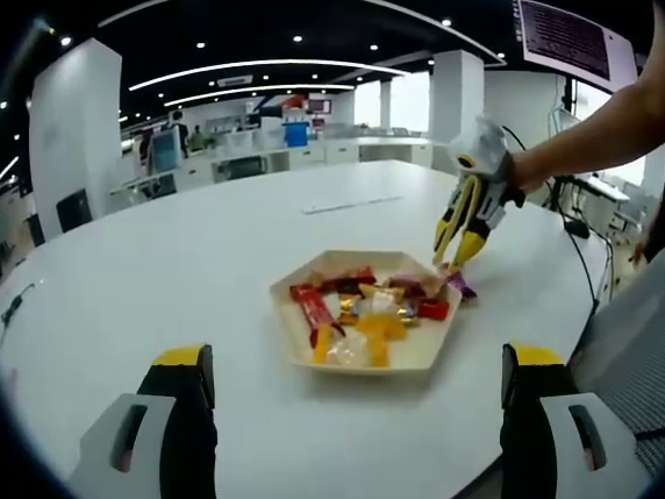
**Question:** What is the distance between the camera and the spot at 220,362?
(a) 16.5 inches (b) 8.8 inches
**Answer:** (b) 8.8 inches

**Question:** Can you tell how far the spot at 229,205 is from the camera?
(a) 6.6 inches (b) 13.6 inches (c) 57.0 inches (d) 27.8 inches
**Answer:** (d) 27.8 inches

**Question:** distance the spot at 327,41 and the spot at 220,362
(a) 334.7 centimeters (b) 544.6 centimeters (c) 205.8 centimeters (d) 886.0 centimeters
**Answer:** (b) 544.6 centimeters

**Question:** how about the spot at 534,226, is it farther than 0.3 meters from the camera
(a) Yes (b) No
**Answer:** (a) Yes

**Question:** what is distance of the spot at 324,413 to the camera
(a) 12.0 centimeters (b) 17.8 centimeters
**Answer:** (b) 17.8 centimeters

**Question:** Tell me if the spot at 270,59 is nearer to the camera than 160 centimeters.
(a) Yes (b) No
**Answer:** (b) No

